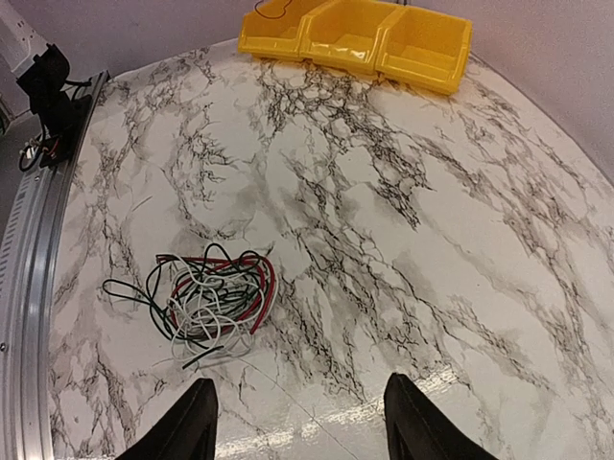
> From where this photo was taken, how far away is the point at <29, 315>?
I'd say 27.3 cm.
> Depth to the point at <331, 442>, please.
I'd estimate 20.0 cm.
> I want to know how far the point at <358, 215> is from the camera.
Somewhere near 31.2 cm.
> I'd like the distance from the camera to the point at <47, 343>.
Maybe 25.5 cm.
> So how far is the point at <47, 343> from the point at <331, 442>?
About 28.6 cm.
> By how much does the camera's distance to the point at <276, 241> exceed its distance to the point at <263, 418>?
Something like 8.9 cm.
